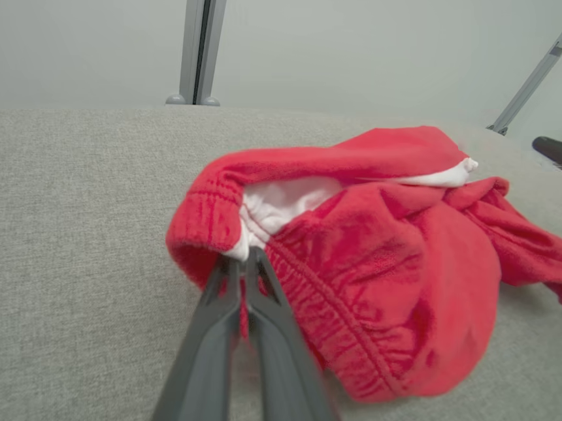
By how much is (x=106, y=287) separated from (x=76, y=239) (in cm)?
3.6

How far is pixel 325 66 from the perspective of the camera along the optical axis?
73.1 centimetres

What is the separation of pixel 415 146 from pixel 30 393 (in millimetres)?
188

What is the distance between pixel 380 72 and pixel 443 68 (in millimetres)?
201

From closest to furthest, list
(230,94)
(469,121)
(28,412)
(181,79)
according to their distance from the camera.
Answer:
(28,412) → (181,79) → (230,94) → (469,121)

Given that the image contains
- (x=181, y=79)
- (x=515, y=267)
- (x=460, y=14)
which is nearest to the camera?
(x=515, y=267)

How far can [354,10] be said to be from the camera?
67.4 centimetres

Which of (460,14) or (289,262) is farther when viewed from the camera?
(460,14)

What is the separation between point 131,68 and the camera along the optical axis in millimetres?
566

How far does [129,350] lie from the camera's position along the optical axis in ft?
0.405

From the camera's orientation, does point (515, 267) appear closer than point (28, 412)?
No

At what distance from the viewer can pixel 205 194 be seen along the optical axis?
0.093m

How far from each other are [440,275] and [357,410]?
2.73 inches

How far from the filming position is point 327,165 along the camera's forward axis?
0.117 meters

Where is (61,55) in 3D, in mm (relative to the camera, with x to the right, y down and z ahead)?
(-361, -258, 502)

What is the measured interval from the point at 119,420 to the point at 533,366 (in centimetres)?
22.4

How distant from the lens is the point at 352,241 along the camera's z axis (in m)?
0.109

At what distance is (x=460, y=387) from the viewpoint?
0.531 feet

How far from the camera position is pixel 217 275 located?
88mm

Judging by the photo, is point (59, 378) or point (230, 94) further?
point (230, 94)

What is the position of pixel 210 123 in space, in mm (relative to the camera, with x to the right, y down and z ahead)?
(-67, -84, 309)

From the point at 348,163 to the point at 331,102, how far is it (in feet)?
2.396

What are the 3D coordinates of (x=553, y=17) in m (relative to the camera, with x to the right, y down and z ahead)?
(0.727, -0.516, 0.915)
